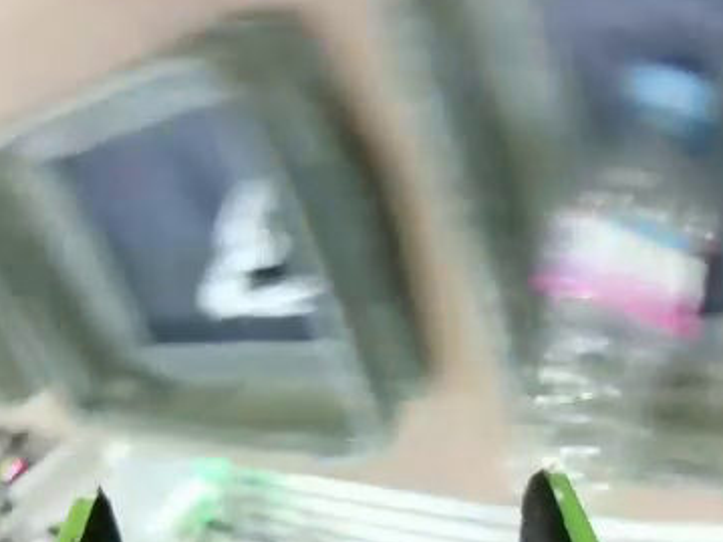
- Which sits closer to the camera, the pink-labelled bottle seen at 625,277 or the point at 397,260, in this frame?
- Pretty sure it's the pink-labelled bottle seen at 625,277.
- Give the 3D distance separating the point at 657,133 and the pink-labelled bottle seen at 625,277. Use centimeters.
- That's roughly 7.6 centimeters.
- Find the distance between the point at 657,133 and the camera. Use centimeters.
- Depth: 28.7 centimeters.
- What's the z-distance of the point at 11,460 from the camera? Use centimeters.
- 232.2 centimeters, roughly.
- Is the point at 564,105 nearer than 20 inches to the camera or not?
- yes
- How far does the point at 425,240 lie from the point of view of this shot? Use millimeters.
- About 380 millimeters.
